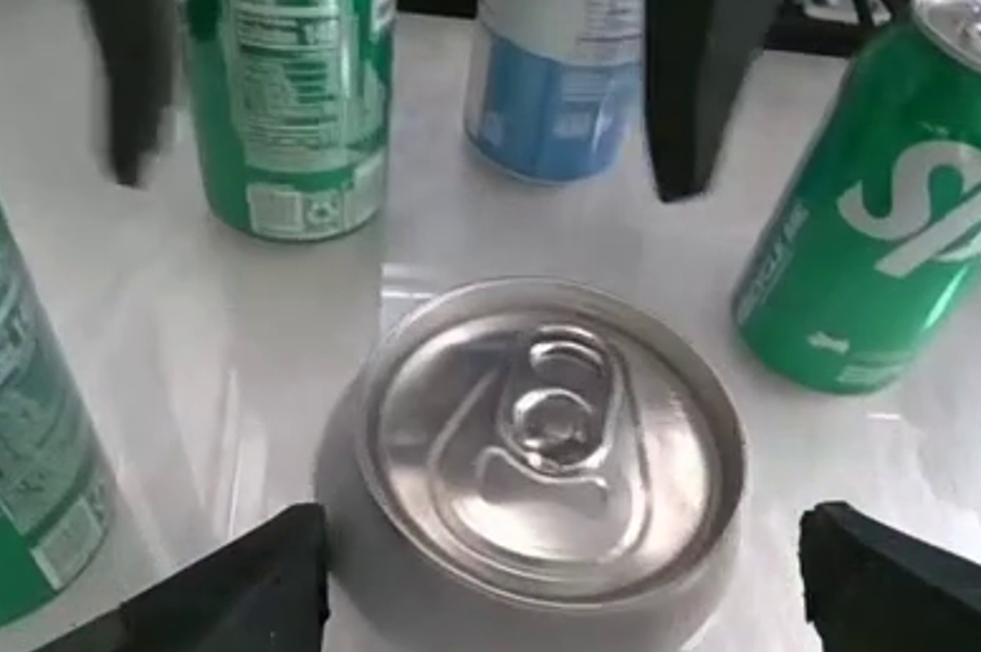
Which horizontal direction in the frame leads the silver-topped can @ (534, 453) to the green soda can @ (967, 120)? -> Right
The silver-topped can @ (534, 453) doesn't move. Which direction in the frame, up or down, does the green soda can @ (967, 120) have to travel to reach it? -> Down
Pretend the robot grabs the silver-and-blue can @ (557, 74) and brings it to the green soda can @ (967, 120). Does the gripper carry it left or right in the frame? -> Right
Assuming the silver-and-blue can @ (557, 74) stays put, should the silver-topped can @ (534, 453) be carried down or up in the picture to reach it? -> Up
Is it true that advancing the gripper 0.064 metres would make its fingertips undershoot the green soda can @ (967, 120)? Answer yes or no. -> Yes
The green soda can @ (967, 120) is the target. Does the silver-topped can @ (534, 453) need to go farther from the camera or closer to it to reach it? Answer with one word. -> Farther
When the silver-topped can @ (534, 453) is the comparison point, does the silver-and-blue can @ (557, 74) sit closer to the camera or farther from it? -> Farther
